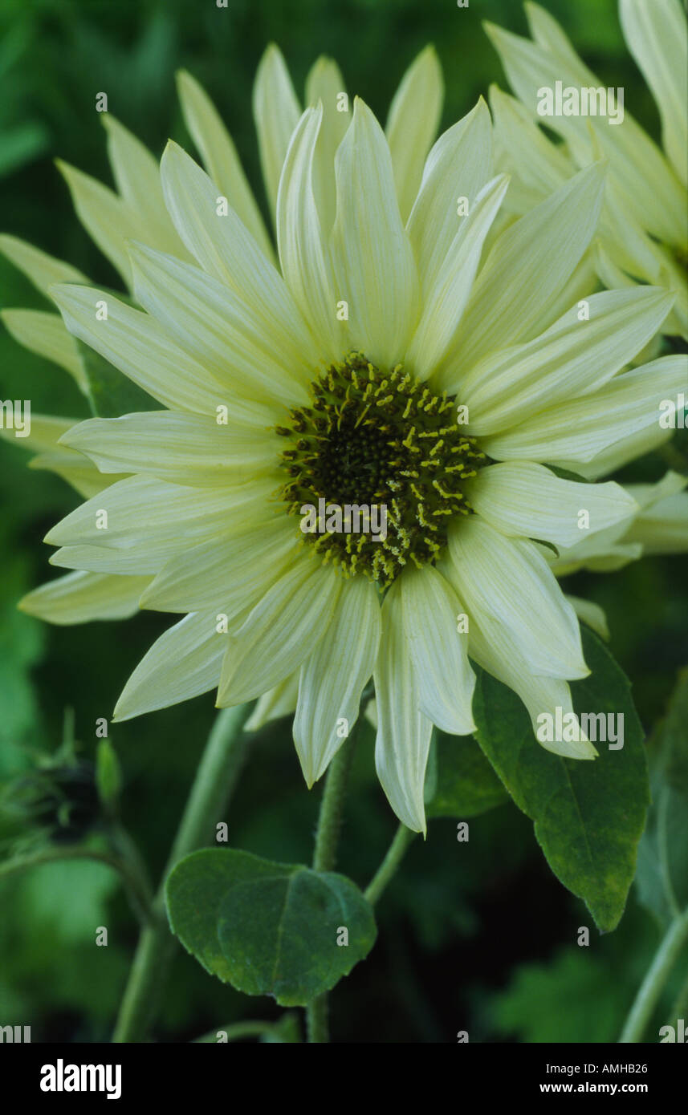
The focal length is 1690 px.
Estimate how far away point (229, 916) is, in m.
0.354
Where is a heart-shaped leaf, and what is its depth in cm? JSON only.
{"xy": [269, 922], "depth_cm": 35.4}
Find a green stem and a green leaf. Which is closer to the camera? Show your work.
Green stem: at (186, 842), depth ≈ 40.7 cm
Green leaf: at (576, 788), depth ≈ 33.8 cm
Comparison: 33.8 < 40.7
Closer: green leaf
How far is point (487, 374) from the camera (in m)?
0.329
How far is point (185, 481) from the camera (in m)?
0.332
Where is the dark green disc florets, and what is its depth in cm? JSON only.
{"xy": [379, 464], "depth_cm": 35.5}
